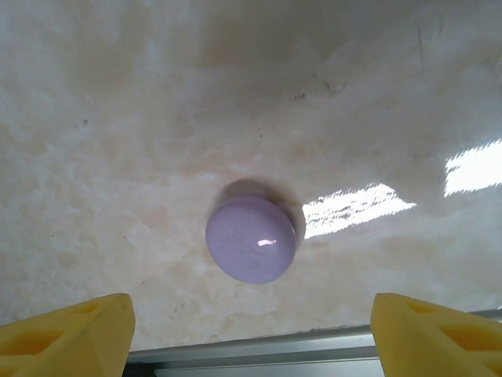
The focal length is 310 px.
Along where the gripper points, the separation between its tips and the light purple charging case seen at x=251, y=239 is 2.4 inches.
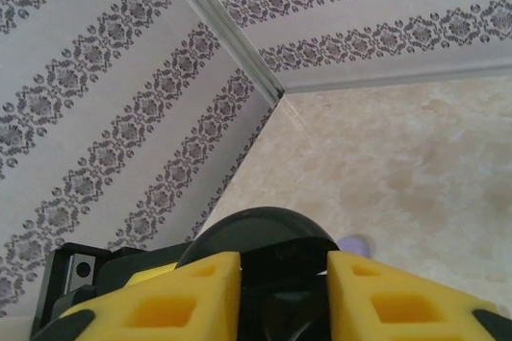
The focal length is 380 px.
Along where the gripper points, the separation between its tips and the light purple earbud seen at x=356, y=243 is 12.3 inches.
